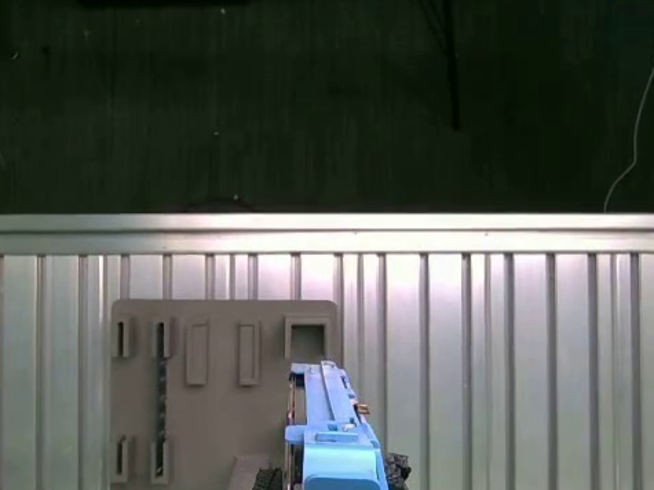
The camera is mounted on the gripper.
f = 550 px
Looking at the disk at column 331, row 416 and the spot at pixel column 132, row 260, the camera sits closer to the disk at column 331, row 416.
The range from the camera to the spot at pixel column 634, row 437 is 51.8 cm.
The distance from the camera to the spot at pixel column 51, row 29 is 128.5 cm.
